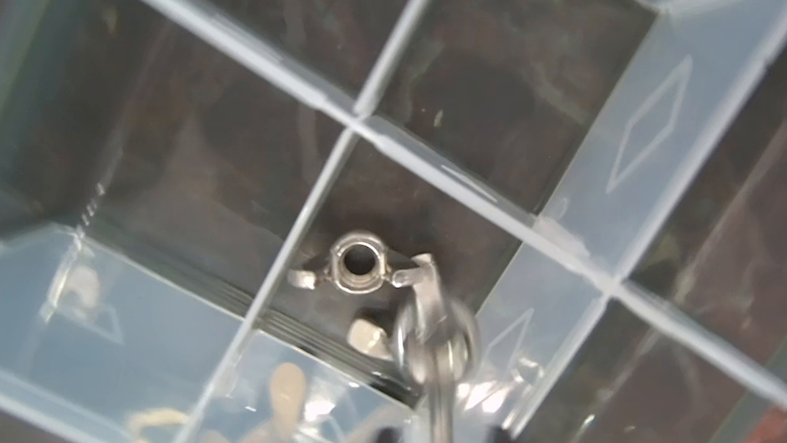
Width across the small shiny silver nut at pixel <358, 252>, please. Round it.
2 cm
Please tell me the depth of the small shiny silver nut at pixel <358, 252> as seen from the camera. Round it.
14 cm
